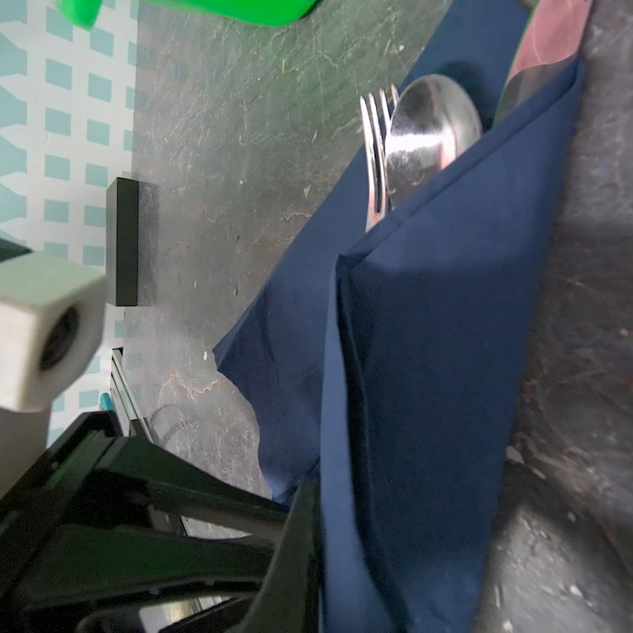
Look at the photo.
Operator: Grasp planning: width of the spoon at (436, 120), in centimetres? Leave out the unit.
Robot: 3
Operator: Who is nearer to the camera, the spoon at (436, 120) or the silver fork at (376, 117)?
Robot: spoon
